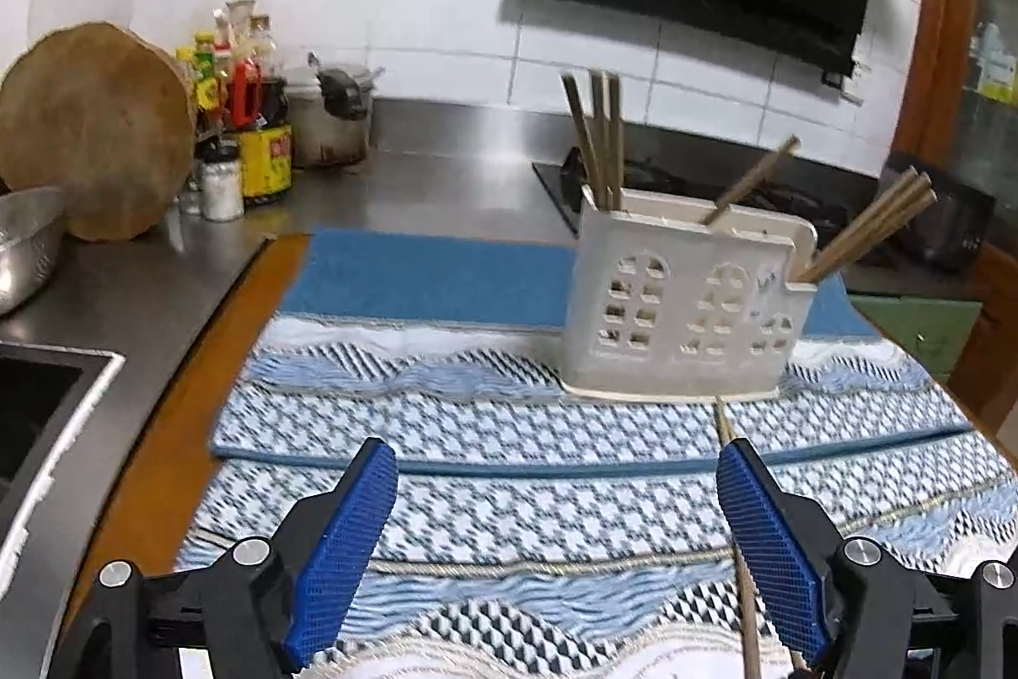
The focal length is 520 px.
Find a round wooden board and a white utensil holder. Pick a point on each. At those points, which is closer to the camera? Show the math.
Round wooden board: at (122, 142), depth: about 46.0 cm
White utensil holder: at (679, 309), depth: about 35.7 cm
Depths: 35.7 < 46.0
Answer: white utensil holder
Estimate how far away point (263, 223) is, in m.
0.633
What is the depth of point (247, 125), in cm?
63.0
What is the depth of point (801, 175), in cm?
128.8
